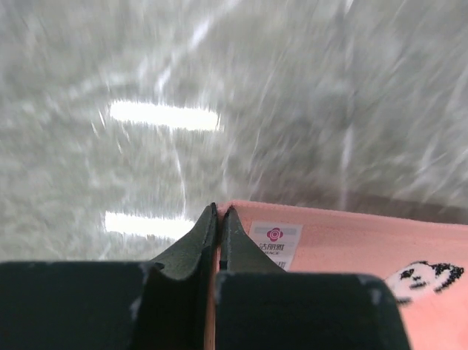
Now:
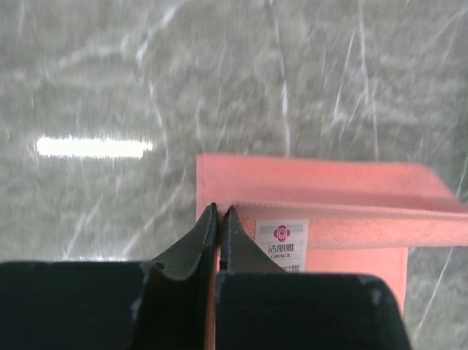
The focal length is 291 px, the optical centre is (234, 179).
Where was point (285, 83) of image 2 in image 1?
[350, 128]
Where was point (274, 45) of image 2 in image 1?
[343, 74]
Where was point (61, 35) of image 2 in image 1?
[71, 60]
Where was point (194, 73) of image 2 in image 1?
[227, 110]
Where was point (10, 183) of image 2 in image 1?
[20, 222]
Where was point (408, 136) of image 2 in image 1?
out of view
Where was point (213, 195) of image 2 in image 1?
hidden
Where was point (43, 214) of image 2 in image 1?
[50, 256]
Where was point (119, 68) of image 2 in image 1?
[134, 101]
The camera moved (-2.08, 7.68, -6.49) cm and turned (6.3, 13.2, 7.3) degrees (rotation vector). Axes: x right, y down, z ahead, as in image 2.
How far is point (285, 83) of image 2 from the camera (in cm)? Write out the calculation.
Match in image 1: (350, 128)
Lens distortion: small
Corrected for the turn = (350, 128) rotated by (-6.3, -13.2, -7.3) degrees = (272, 153)
Disparity in y = 153 − 83 = 70 px
Pixels from centre = 153 − 179 = -26 px
Depth = (focal length × move down − pixels from centre × move ahead) ÷ disparity = (291 × 7.68 − (-26) × (-6.49)) ÷ 70 = (2234.88 − 168.74) ÷ 70 = 2066.14 ÷ 70 = 29.5 cm
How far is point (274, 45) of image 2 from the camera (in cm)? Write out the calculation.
Match in image 1: (343, 74)
Lens distortion: small
Corrected for the turn = (343, 74) rotated by (-6.3, -13.2, -7.3) degrees = (258, 106)
Disparity in y = 106 − 45 = 61 px
Pixels from centre = 106 − 179 = -73 px
Depth = (focal length × move down − pixels from centre × move ahead) ÷ disparity = (291 × 7.68 − (-73) × (-6.49)) ÷ 61 = (2234.88 − 473.77) ÷ 61 = 1761.11 ÷ 61 = 28.9 cm
